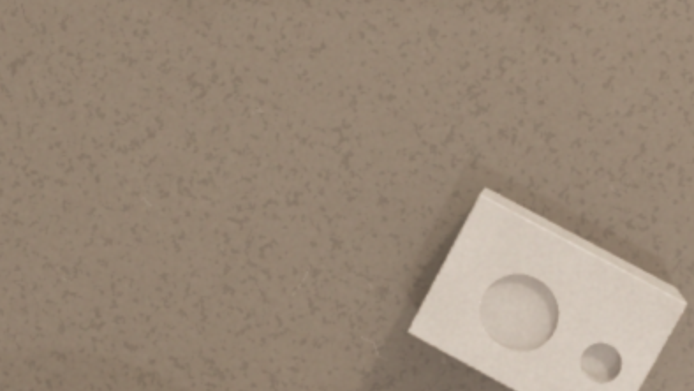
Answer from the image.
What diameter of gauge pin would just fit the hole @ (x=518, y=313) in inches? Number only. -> 1
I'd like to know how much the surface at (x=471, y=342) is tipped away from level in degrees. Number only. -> 0
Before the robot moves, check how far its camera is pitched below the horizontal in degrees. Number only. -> 77
